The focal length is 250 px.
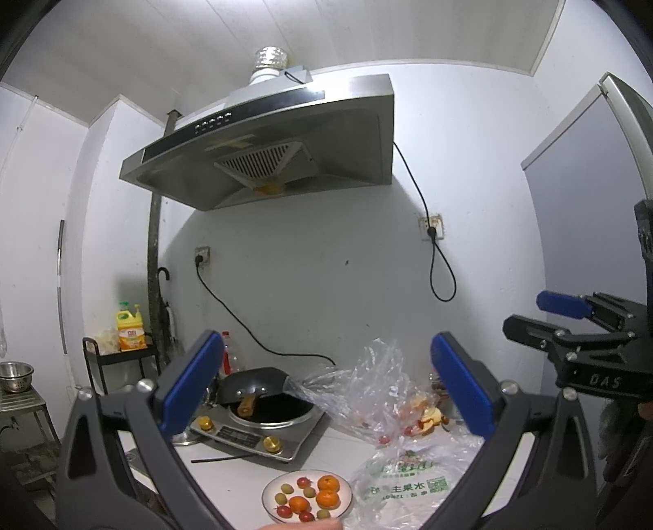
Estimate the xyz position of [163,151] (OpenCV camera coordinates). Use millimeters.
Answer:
(-462, -323, 554)

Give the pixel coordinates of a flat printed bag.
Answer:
(408, 483)

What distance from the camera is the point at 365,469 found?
0.408 metres

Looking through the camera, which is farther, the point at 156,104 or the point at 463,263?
the point at 156,104

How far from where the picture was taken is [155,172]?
64.4 centimetres

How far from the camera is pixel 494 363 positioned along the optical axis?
2.497 feet

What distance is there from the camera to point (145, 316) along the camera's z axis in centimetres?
104.1

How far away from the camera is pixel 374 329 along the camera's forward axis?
2.911ft

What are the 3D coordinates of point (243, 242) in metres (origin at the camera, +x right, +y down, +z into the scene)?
(-0.355, -0.091, 1.042)

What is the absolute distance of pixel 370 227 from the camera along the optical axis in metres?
0.928

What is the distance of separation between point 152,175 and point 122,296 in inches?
28.25

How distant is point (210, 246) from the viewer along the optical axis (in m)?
1.081

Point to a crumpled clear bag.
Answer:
(384, 391)

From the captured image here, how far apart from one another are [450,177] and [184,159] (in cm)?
96.8

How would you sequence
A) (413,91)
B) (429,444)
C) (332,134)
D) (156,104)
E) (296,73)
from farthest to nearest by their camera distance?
(156,104) > (413,91) > (296,73) > (332,134) > (429,444)

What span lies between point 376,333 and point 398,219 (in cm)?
43.2

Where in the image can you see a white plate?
(266,498)

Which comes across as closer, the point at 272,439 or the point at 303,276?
the point at 272,439

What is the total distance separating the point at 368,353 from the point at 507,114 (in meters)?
1.270

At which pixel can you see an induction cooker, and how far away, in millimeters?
(245, 436), 496 millimeters

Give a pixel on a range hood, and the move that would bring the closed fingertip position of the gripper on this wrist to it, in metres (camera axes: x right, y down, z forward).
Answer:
[265,155], offset (-0.193, -0.390, 0.621)

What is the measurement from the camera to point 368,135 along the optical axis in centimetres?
60.1
